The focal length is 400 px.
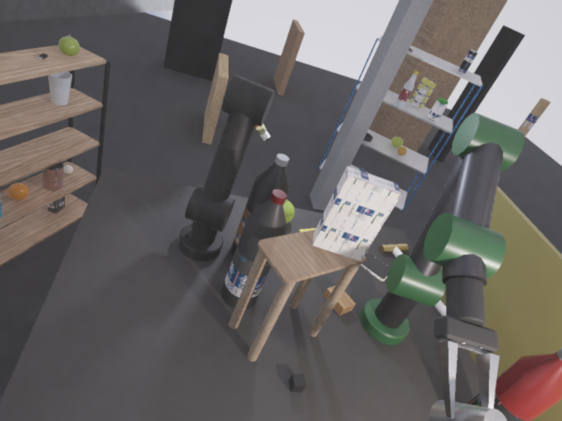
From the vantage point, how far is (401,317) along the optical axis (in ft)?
3.227

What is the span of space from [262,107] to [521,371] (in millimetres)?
725

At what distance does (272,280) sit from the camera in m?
1.055

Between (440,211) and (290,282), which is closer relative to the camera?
(290,282)

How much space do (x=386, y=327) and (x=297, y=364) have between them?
0.871 ft

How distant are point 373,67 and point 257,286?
1.602m

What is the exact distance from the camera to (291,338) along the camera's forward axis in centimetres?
92.8

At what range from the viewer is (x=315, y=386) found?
2.789 ft

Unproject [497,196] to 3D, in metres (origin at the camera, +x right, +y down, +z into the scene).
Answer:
(0.663, -0.042, 1.233)

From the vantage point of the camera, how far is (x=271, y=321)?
2.526ft

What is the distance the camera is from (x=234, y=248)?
3.510 ft

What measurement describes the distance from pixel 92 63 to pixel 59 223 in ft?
2.382

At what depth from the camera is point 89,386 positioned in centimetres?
70.3

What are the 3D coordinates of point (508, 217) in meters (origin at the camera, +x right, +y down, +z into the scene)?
(0.666, 0.019, 1.178)

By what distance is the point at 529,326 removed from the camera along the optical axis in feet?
3.446

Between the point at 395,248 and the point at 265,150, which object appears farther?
the point at 265,150

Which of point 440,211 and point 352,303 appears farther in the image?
point 352,303

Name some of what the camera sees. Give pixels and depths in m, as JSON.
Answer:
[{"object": "box", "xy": [356, 213], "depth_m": 0.746}, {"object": "bottle", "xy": [247, 248], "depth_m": 0.845}, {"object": "cube", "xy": [297, 382], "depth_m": 0.813}]
